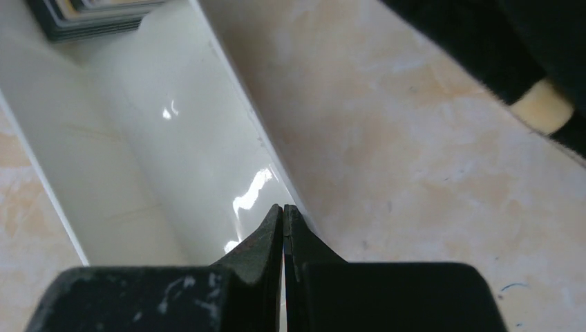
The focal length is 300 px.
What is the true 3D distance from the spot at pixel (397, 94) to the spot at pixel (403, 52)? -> about 3.0 centimeters
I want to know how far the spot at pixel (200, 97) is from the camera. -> about 20.7 centimeters
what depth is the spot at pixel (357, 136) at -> about 20.8 centimeters
